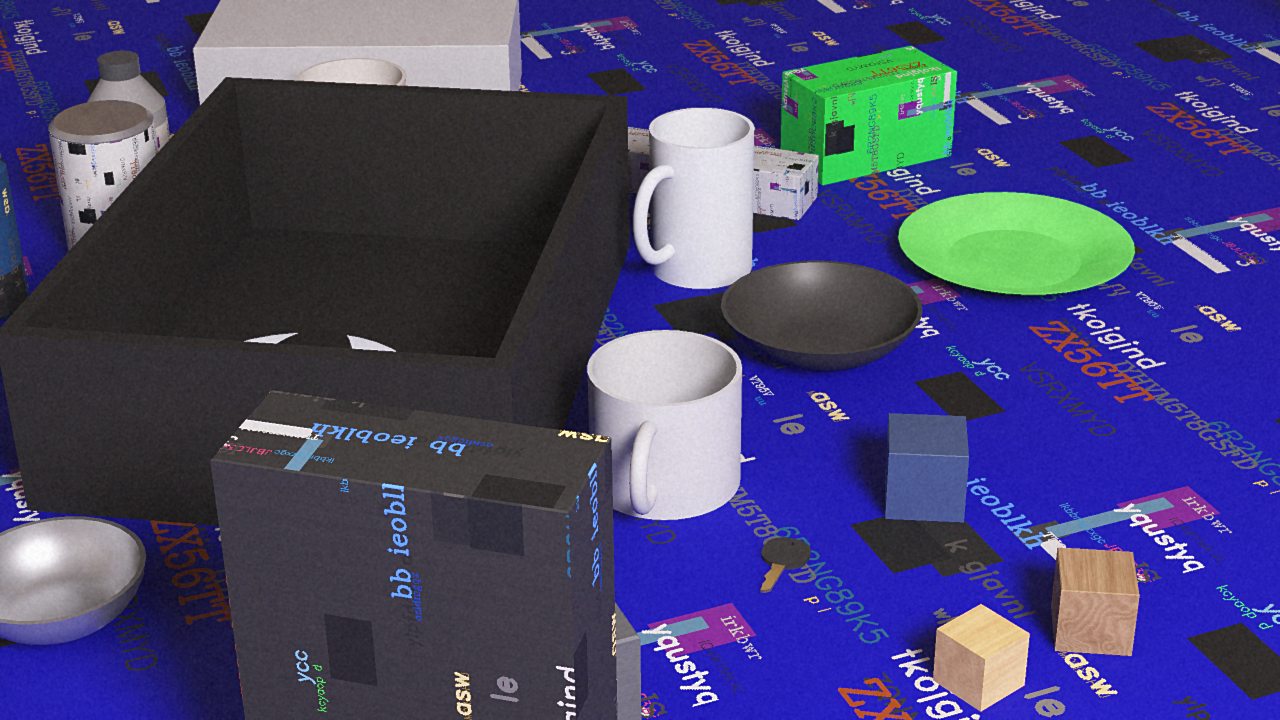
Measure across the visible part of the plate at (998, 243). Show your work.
Actual size ≈ 16.8 cm
Endpoints: (900, 243), (1133, 243)
Apparent size = 1133 - 900 = 233 px
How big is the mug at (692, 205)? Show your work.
Actual size ≈ 13.0 cm
Endpoints: (691, 287), (694, 108)
Apparent size = sqrt((694 - 691)^2 + (287 - 108)^2) = 179 px
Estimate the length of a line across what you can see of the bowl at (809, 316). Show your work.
Actual size ≈ 13.1 cm
Endpoints: (724, 316), (920, 316)
Apparent size = 920 - 724 = 196 px
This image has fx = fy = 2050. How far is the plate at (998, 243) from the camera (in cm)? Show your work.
Distance = focal length * actual size / apparent size = 2050 * 16.8 / 233 = 147.8 cm
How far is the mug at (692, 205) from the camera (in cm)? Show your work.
Distance = focal length * actual size / apparent size = 2050 * 13.0 / 179 = 148.9 cm
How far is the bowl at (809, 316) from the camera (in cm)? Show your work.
Distance = focal length * actual size / apparent size = 2050 * 13.1 / 196 = 137.0 cm
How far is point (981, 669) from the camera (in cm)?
103.8
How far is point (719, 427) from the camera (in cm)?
119.0
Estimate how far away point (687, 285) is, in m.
1.465
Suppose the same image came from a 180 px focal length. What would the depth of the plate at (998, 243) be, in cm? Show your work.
Distance = focal length * actual size / apparent size = 180 * 16.8 / 233 = 13.0 cm
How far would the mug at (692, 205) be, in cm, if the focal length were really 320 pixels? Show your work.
Distance = focal length * actual size / apparent size = 320 * 13.0 / 179 = 23.2 cm
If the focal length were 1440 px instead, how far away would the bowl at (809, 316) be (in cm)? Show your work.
Distance = focal length * actual size / apparent size = 1440 * 13.1 / 196 = 96.2 cm
